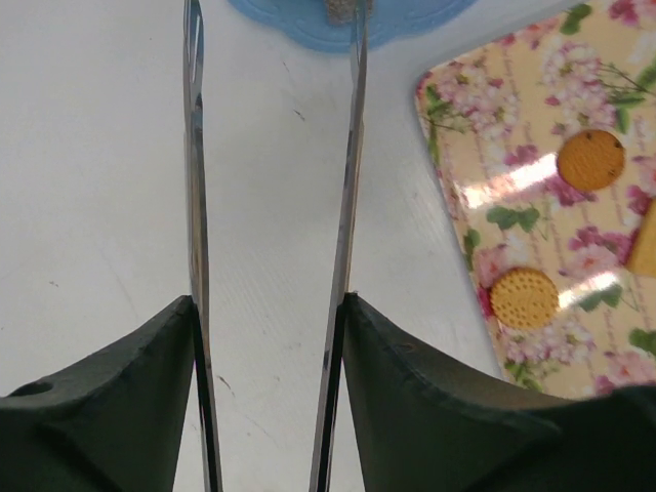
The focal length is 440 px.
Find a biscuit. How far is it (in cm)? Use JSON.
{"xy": [592, 151], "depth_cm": 31.2}
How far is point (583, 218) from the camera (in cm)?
32.8
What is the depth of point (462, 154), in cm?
34.4
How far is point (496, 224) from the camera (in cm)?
34.6
